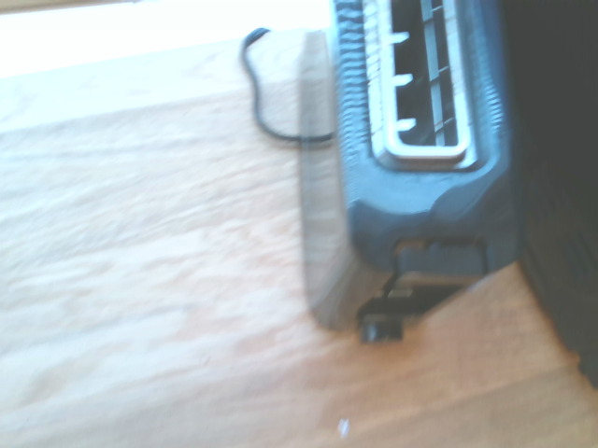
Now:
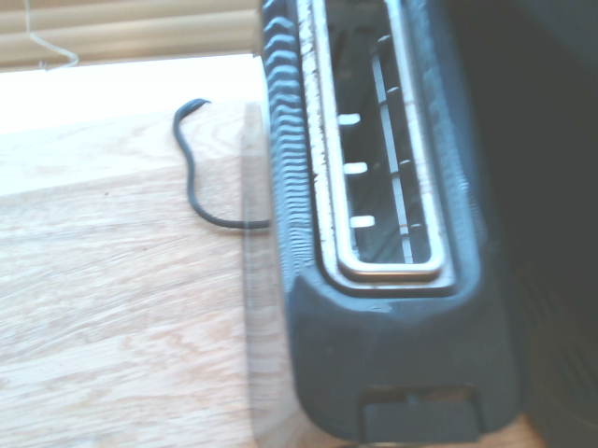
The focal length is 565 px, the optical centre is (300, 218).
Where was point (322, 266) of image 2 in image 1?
[370, 149]
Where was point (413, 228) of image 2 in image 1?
[446, 124]
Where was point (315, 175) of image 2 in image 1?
[369, 80]
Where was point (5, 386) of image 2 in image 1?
[112, 267]
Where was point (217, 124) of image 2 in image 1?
[277, 52]
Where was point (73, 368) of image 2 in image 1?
[165, 253]
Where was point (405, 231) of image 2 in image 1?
[439, 128]
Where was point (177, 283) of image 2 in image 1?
[245, 188]
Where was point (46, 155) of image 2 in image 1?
[133, 79]
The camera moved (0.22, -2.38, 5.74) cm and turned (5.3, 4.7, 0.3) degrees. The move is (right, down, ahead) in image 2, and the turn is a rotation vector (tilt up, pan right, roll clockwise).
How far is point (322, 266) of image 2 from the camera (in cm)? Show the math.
Same point in image 1: (370, 149)
Lens distortion: small
Corrected for the turn = (370, 149) rotated by (-5.3, -4.7, -0.3) degrees = (323, 202)
Parallax in y = 202 - 266 = -64 px
Pixels from centre = 202 - 218 = -16 px
Depth = (focal length · move down - pixels from centre · move ahead) / parallax = (565 · (-2.38) - (-16) · 5.74) / (-64) = (-1344.7 - (-91.84)) / (-64) = -1252.86 / (-64) = 19.6 cm
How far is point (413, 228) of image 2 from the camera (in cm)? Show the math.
Same point in image 1: (446, 124)
Lens distortion: small
Corrected for the turn = (446, 124) rotated by (-5.3, -4.7, -0.3) degrees = (396, 178)
Parallax in y = 178 - 228 = -50 px
Pixels from centre = 178 - 218 = -40 px
Depth = (focal length · move down - pixels from centre · move ahead) / parallax = (565 · (-2.38) - (-40) · 5.74) / (-50) = (-1344.7 - (-229.6)) / (-50) = -1115.1 / (-50) = 22.3 cm
